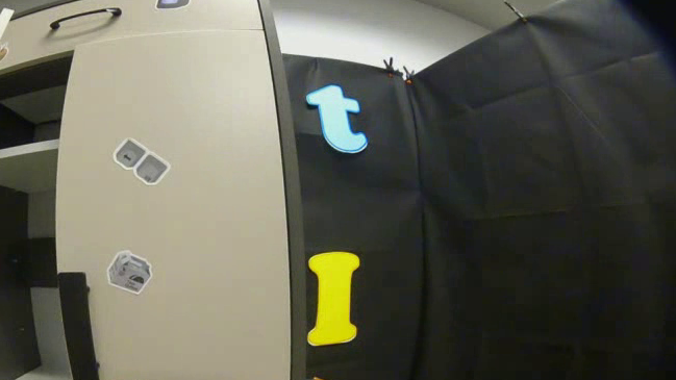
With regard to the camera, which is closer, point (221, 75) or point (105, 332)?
point (105, 332)

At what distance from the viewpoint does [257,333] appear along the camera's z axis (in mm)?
304

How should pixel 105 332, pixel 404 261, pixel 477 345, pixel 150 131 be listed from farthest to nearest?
pixel 404 261 > pixel 477 345 > pixel 150 131 > pixel 105 332

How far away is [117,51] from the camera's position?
0.331 m

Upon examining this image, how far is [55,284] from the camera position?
469 millimetres

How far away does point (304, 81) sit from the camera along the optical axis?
3.701ft

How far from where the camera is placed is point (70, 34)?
0.321 meters

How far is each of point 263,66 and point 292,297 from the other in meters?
0.307

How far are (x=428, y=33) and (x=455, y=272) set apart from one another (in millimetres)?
1338

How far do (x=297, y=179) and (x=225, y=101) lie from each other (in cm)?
13.0

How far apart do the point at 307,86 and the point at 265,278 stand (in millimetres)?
952

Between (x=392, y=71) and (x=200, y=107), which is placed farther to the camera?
(x=392, y=71)

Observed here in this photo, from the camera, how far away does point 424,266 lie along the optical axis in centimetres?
111.8

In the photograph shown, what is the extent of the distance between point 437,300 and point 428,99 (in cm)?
79.4

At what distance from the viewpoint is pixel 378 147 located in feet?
3.789

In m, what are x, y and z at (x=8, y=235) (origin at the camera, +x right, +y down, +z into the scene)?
(-0.602, 0.076, 0.392)

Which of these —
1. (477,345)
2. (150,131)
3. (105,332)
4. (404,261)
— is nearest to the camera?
(105,332)

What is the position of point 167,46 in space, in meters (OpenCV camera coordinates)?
(-0.195, -0.219, 0.353)

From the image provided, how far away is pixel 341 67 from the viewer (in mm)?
1216

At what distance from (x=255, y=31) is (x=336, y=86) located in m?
0.791

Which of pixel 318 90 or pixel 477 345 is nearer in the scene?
pixel 477 345

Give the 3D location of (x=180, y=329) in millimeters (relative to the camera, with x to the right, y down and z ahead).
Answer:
(-150, 158, 277)

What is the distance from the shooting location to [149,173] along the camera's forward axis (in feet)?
0.998
